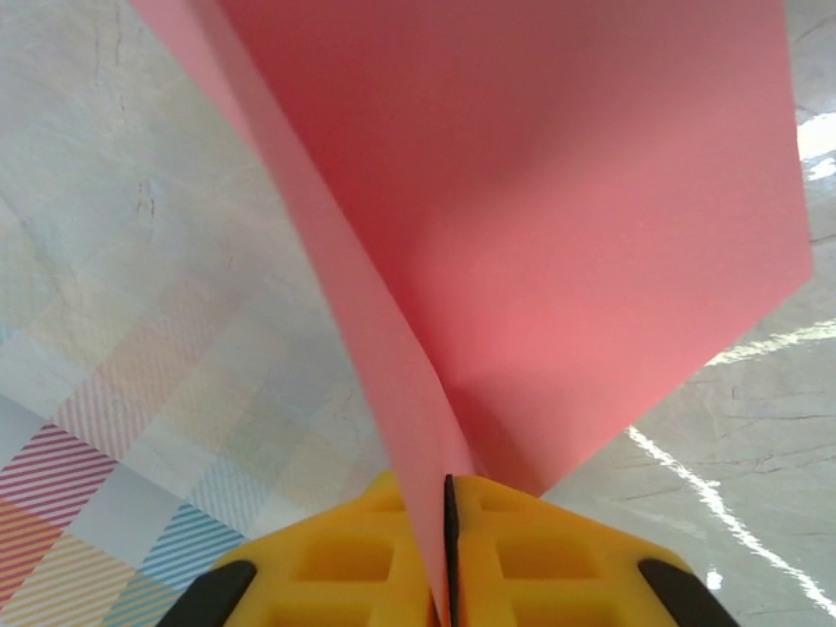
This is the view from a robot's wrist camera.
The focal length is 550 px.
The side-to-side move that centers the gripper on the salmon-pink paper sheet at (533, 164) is 0.6 in to the right.
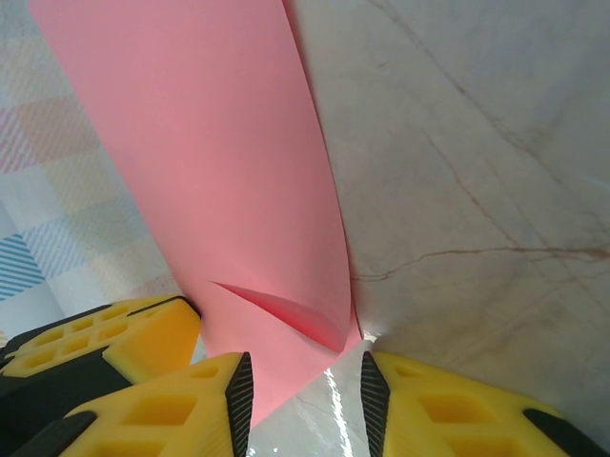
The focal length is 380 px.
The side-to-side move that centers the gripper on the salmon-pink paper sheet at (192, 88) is 1.1 in to the left.
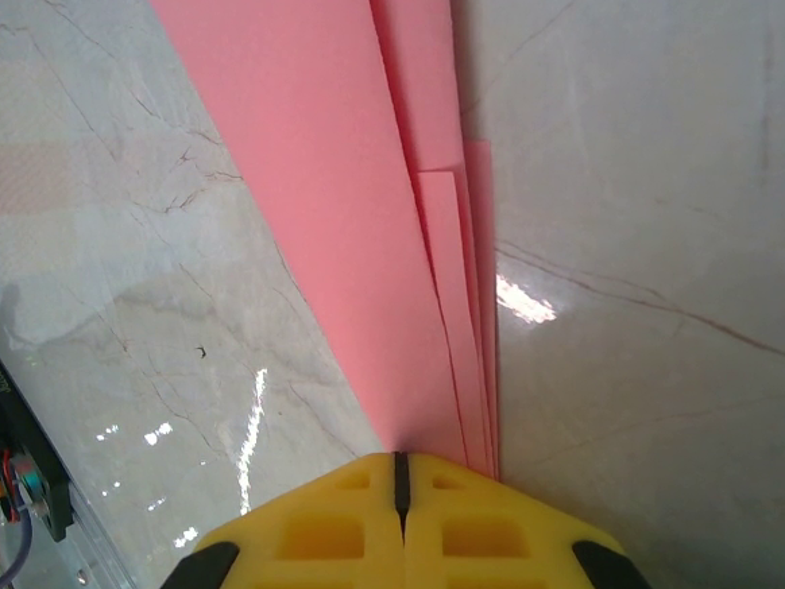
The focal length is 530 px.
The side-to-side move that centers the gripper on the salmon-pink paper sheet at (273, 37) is 0.8 in to the left.
